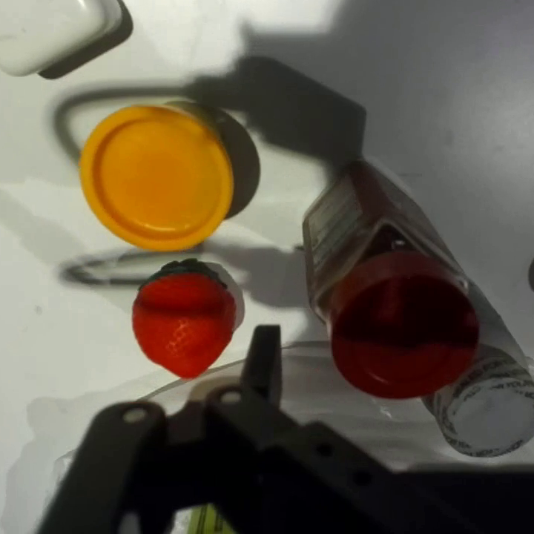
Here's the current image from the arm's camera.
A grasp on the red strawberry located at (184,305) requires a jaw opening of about 4.4 centimeters.
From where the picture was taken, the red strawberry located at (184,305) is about 23.0 centimeters away.
